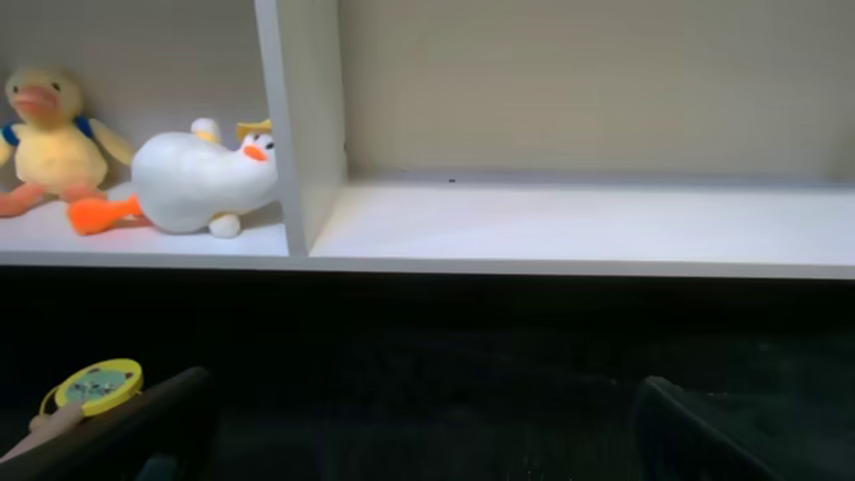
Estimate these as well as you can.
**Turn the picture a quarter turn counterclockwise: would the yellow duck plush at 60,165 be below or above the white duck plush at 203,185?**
below

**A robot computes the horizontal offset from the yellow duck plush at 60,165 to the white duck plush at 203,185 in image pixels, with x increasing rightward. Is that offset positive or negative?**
positive

